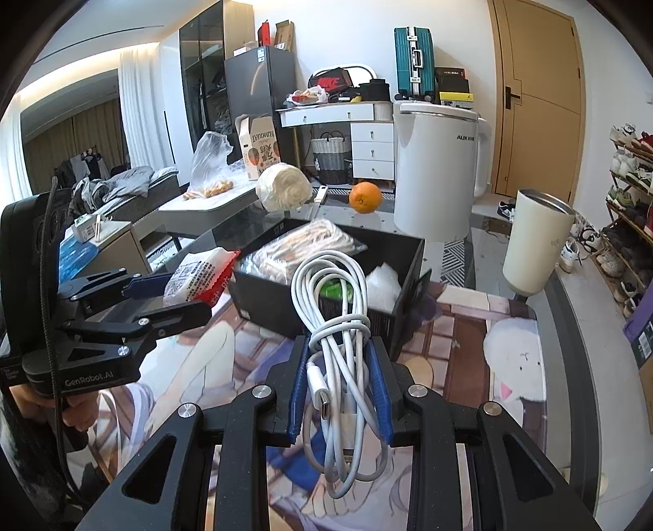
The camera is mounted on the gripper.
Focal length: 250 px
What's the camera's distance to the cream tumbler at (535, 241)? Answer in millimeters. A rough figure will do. 225
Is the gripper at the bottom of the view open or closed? It is closed or nearly closed, with its jaws pinched around a bundled white cable.
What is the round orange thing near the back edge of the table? It appears to be an orange fruit.
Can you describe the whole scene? A gripper holds a coiled white cable above a table covered with a colourful illustrated mat, where a black bin of packaged items and a cream tumbler also sit. Behind it is a cluttered room with a white desk, a teal suitcase, a wooden door and a rack of shoes on the right. Another gripper-like device is at the left, with someone's hand beside it.
